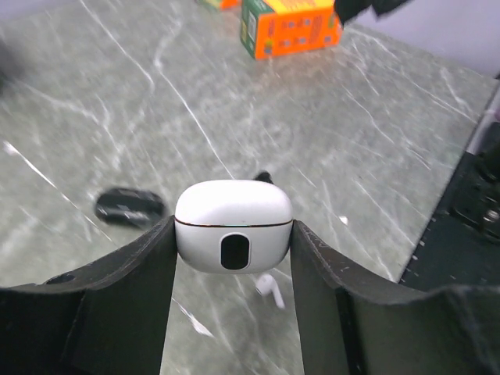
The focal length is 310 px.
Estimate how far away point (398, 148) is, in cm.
39.6
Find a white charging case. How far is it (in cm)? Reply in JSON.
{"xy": [233, 223], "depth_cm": 12.9}
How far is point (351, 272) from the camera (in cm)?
8.5
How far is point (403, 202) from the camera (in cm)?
34.4
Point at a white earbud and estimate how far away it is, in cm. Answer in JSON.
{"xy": [266, 285], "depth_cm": 26.6}
